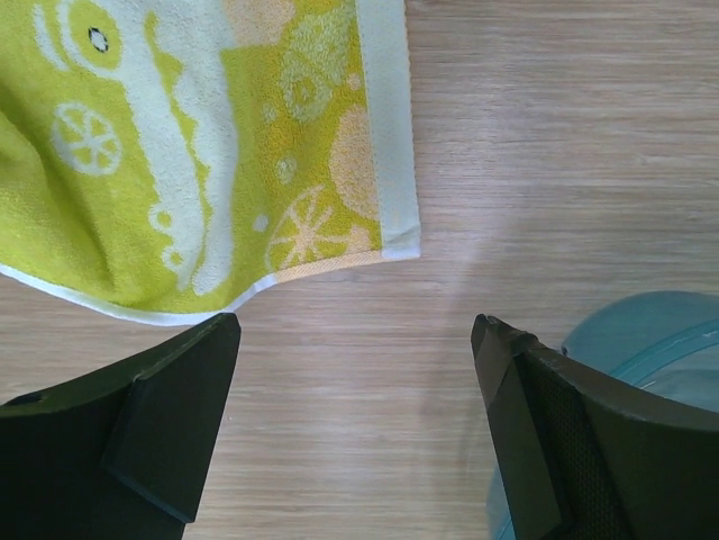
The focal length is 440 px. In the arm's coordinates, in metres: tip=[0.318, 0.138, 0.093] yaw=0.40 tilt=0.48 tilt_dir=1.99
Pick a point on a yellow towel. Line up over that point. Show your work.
Yellow towel: at (202, 146)
Where the gripper would land: (357, 244)
Error right in the image ≈ -0.071 m
Error up in the image ≈ 0.047 m
Image right, in the arm's axes = (cos(yaw), sin(yaw)) = (cos(0.40), sin(0.40)) = (0.921, 0.389)
Image up, in the arm's axes = (-sin(yaw), cos(yaw)) = (-0.389, 0.921)
Move = error right × image right + error up × image up = -0.071 × (0.921, 0.389) + 0.047 × (-0.389, 0.921) = (-0.084, 0.016) m
Goal = tip + move = (0.318, 0.138) + (-0.084, 0.016) = (0.234, 0.154) m
Distance to move = √((-0.084)² + 0.016²) = 0.086 m
Lined up already (within 0.02 m)? 0.086 ≥ 0.02, so no
